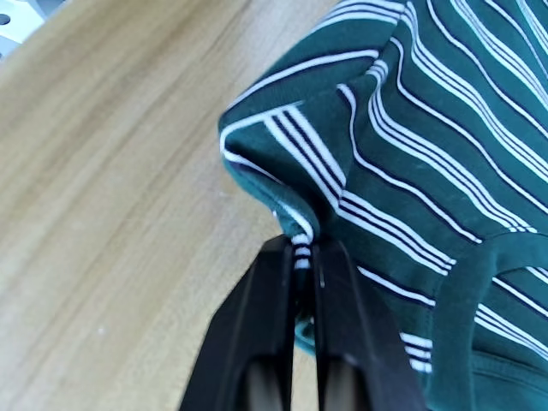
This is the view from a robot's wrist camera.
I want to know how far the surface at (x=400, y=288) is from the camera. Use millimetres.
Roughly 107 millimetres.
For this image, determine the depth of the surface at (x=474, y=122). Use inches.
Roughly 5.2 inches.
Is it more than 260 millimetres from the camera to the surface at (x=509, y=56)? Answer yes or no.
No.
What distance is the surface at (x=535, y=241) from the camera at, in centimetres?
Roughly 13.3 centimetres.
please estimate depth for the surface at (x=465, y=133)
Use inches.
Roughly 5.1 inches.
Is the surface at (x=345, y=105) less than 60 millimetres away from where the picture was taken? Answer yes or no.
No.
